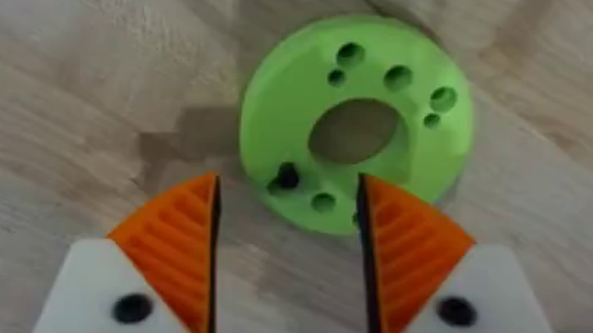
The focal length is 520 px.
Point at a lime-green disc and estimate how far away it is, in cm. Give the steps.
Pixel: (359, 57)
Endpoints: (243, 163), (463, 77)
Span in pixels = √((463 − 243)² + (163 − 77)²) = 236 px
Physical span ≈ 8.4 cm
Depth = focal length × physical span / span in pixels = 520 × 8.4 / 236 = 18.5 cm
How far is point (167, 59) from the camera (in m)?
0.193
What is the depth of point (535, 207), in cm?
24.2
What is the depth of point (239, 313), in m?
0.264
